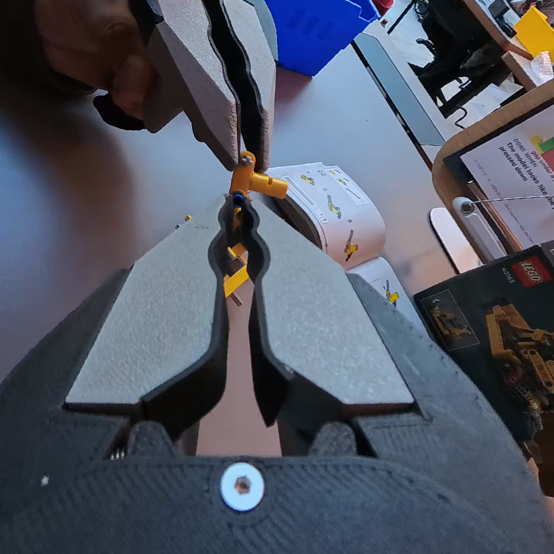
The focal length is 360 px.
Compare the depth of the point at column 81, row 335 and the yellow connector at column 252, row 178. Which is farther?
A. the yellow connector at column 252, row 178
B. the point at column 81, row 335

A

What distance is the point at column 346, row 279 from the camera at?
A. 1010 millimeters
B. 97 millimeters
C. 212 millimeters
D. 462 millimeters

B

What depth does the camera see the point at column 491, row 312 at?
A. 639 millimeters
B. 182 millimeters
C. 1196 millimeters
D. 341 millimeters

D

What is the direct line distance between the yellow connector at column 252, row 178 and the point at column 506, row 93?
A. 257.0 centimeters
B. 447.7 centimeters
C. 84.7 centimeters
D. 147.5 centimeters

B

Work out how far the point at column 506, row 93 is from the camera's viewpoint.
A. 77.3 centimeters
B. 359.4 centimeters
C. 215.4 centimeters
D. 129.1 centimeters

B

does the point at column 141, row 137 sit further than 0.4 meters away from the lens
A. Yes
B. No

B

